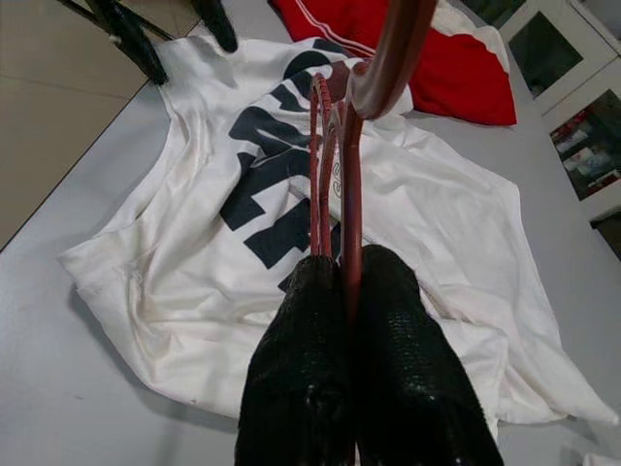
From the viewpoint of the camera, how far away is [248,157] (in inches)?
12.22

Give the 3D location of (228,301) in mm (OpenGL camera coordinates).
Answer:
(-49, -43, -236)

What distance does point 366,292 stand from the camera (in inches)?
2.93

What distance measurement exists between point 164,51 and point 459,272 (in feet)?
1.10

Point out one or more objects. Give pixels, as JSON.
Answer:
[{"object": "hanger", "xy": [352, 184]}]

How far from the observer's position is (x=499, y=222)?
514 mm

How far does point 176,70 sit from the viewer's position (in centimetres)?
33.1

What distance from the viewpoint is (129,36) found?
0.952 feet

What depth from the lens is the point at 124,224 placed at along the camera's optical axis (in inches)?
9.00

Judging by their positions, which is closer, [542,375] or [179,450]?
[179,450]

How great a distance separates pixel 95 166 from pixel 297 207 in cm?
14.5

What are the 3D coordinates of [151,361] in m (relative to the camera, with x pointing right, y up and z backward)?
(-0.079, -0.066, -0.197)

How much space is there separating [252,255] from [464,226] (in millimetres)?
291

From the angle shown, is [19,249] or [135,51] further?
[135,51]

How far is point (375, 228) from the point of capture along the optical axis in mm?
349

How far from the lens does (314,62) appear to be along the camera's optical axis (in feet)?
1.40

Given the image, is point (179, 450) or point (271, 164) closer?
point (179, 450)

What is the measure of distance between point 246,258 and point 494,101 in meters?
0.65
